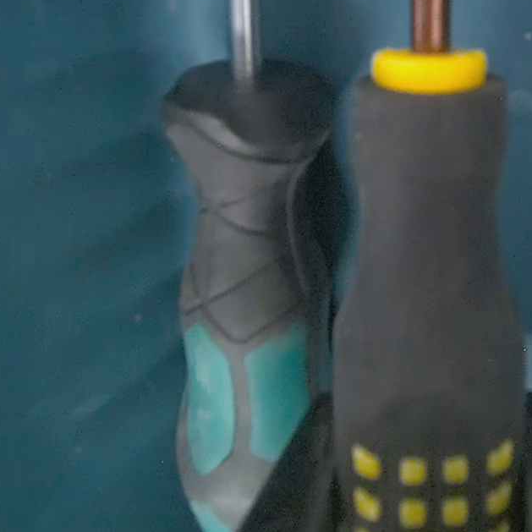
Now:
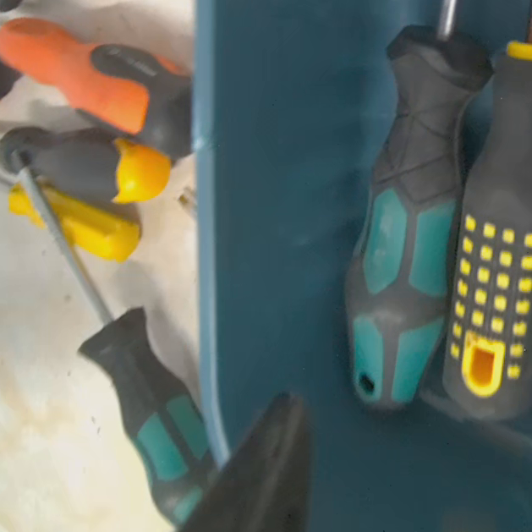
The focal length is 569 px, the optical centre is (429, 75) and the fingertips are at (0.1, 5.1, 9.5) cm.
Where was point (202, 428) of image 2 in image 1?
out of view
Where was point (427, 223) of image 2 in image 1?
[262, 369]
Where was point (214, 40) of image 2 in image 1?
out of view
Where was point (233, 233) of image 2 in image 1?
out of view
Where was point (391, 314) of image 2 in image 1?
[236, 499]
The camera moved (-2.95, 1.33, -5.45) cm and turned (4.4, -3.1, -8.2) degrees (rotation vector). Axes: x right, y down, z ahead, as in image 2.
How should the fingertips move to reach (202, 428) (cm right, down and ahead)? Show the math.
In image 1: out of view, so can't triangulate
Depth by eye ≈ 22.6 cm
Right of the camera ≈ -9.0 cm
Down from the camera ≈ 13.0 cm
From the fingertips = (right, down, depth) − fingertips = (-9.0, 13.0, 22.6) − (0.1, 5.1, 9.5) = (-9.1, 7.9, 13.1) cm
Between the fingers? no
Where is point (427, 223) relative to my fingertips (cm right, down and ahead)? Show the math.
In image 1: (262, 369)
Lens distortion: small
Corrected for the turn = (262, 369) rotated by (-4.4, 3.1, 8.2) degrees = (244, 395)
Disparity in x = 244 − 427 = -183 px
Pixels from centre = 244 − 429 = -185 px
Depth = (focal length × move right − pixels from centre × move ahead) ÷ disparity = (569 × (-2.95) − (-185) × (-5.45)) ÷ (-183) = (-1678.55 − 1008.25) ÷ (-183) = -2686.8 ÷ (-183) = 14.7 cm
Right of the camera ≈ 0.0 cm
Down from the camera ≈ 3.6 cm
From the fingertips = (right, down, depth) − fingertips = (0.0, 3.6, 14.7) − (0.1, 5.1, 9.5) = (-0.1, -1.5, 5.2) cm
Between the fingers? no
